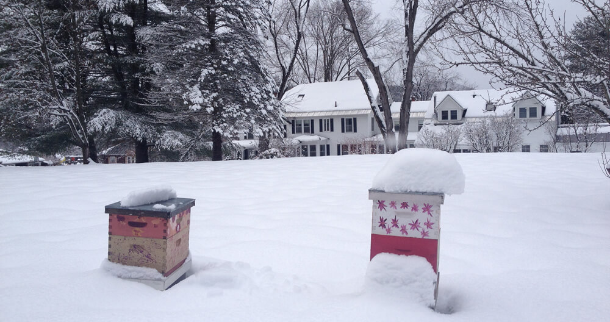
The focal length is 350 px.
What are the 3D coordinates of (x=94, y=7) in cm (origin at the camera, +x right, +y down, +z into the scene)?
(-743, -543, 1233)

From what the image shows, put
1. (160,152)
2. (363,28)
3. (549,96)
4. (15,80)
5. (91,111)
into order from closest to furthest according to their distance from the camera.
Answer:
(549,96), (15,80), (91,111), (160,152), (363,28)

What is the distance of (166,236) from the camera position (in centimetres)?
241

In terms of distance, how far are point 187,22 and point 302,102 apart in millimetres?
18005

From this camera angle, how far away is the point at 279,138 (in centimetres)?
1742

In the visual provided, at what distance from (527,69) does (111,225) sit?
16.3 feet

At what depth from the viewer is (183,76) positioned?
12.8 meters

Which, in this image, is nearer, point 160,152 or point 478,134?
point 160,152

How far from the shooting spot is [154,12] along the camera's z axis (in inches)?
555

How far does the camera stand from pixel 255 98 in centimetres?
1322

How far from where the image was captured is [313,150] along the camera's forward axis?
30625 mm

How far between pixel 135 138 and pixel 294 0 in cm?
1008

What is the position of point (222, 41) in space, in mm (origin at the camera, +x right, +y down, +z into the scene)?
(-3049, -4431, 12992)

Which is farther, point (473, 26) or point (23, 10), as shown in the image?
point (23, 10)

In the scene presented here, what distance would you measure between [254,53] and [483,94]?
2268cm

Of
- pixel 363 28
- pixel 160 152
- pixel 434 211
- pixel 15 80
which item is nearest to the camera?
pixel 434 211

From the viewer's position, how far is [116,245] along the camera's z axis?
8.24ft

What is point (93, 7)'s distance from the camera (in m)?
12.1

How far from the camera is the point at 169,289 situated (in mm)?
2492

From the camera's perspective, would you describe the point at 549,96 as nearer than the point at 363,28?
Yes

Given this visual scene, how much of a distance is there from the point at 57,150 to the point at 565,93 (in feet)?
54.2

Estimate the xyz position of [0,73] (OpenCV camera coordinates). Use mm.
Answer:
(-11150, -3210, 12820)

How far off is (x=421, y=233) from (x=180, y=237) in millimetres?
1744
